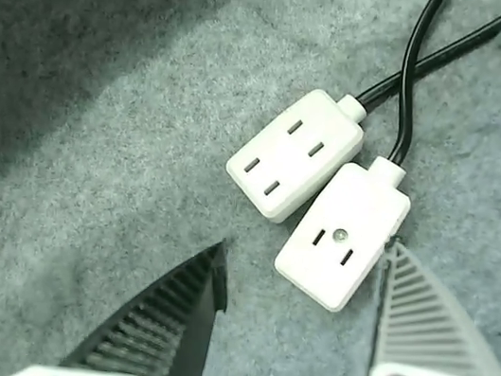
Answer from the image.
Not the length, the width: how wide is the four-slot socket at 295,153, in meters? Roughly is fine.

0.03 meters

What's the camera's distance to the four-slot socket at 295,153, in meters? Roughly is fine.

0.16 meters

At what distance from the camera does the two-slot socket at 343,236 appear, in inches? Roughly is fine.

6 inches

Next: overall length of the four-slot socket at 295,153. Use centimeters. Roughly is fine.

6 centimeters

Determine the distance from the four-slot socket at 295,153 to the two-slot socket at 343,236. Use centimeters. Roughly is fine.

3 centimeters

